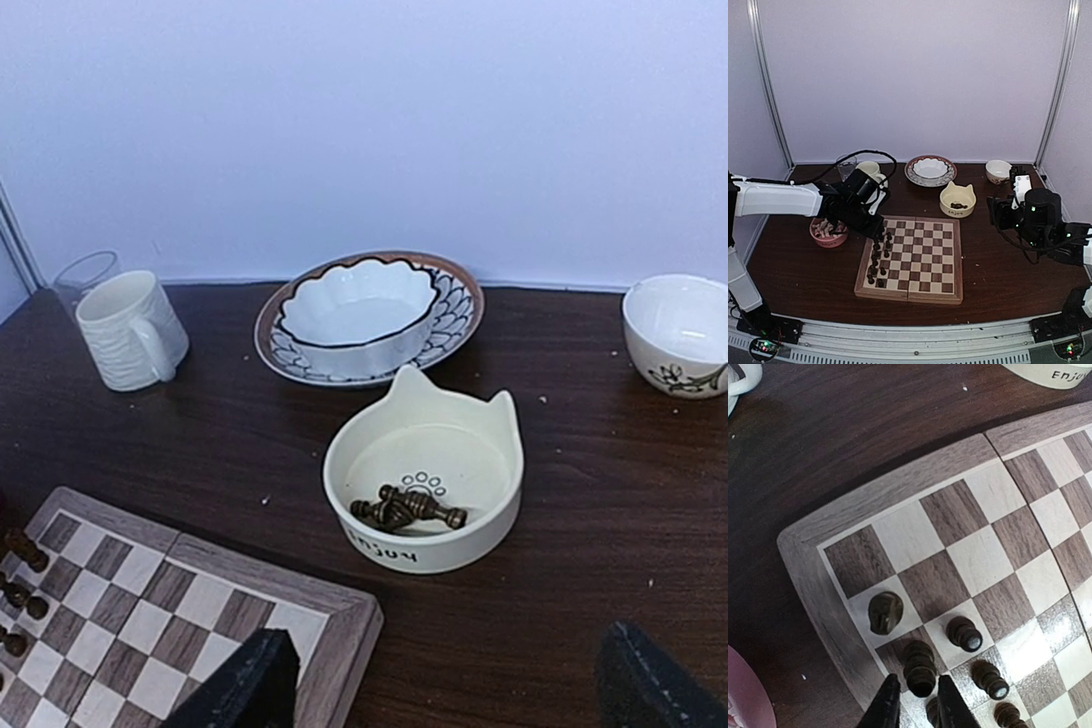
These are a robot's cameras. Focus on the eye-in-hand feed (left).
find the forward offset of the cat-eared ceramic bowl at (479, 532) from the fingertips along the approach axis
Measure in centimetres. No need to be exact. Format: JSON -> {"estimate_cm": 18}
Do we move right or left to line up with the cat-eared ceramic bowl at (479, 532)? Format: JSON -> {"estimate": "right"}
